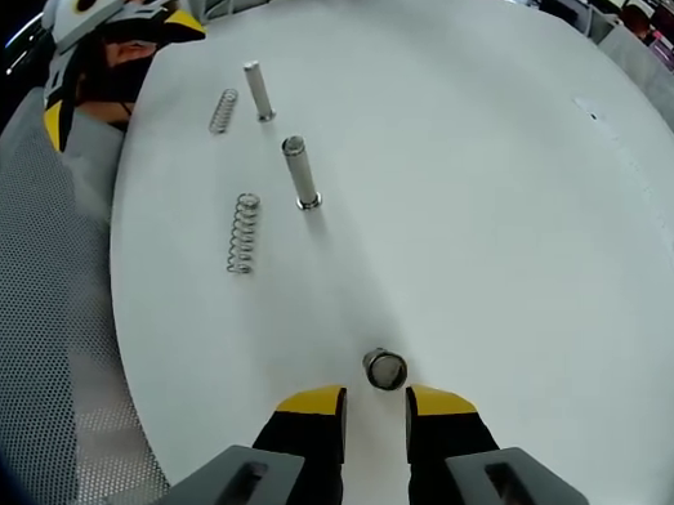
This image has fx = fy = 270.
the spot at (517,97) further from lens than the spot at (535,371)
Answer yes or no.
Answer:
Yes.
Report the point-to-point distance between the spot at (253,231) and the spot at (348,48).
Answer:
25.2cm.
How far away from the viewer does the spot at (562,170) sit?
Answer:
18.4cm.
